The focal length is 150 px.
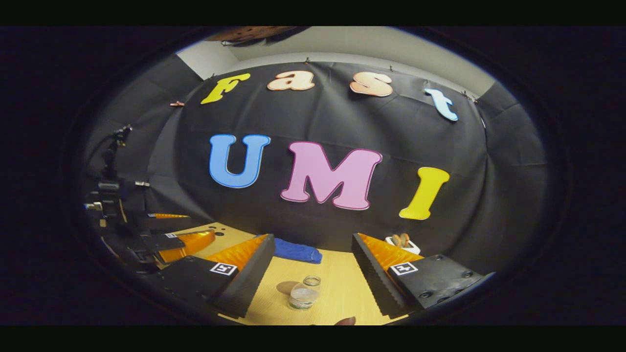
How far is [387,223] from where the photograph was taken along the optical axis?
60.6cm

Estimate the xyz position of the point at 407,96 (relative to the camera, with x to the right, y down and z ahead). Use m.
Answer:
(0.441, -0.487, 0.429)

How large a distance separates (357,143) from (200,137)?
0.78 meters

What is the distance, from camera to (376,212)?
1.970 feet

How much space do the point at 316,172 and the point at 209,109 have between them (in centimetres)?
71.7

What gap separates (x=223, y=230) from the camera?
29.54 inches

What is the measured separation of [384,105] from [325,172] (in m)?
0.44

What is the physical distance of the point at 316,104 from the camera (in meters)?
0.53

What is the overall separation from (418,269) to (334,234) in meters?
0.64

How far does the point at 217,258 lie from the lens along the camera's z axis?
7.8 centimetres

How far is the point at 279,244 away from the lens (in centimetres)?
70.2

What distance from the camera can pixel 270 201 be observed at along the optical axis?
2.147 ft

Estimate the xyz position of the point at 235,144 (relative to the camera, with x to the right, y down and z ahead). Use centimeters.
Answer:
(-38.0, -24.1, 62.1)

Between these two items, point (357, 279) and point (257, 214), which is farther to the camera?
point (257, 214)

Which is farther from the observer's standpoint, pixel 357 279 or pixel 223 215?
pixel 223 215

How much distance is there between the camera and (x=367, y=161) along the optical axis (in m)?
0.55

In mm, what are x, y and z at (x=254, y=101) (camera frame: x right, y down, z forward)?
(-295, -491, 566)

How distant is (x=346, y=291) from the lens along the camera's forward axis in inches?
16.23

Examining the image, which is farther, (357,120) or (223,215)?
(223,215)

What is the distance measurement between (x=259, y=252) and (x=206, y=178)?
760mm

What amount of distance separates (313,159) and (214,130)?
0.56m
